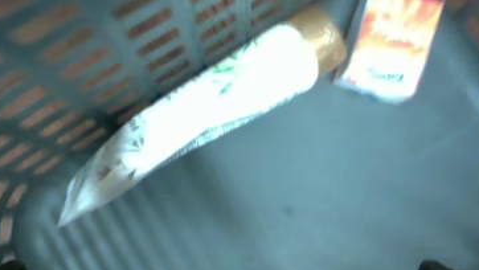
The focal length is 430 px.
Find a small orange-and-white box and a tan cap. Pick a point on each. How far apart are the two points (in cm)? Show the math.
Small orange-and-white box: at (392, 36), depth ≈ 29.6 cm
Tan cap: at (322, 40), depth ≈ 28.6 cm
Difference in the image plane ≈ 5.1 cm
Depth difference = 29.6 - 28.6 = 1.0 cm
Total distance = √(difference in the image plane² + depth difference²) = √(5.1² + 1.0²) = 5.2 cm
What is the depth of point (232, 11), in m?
0.242
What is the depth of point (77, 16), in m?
0.171
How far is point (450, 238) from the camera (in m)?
0.306
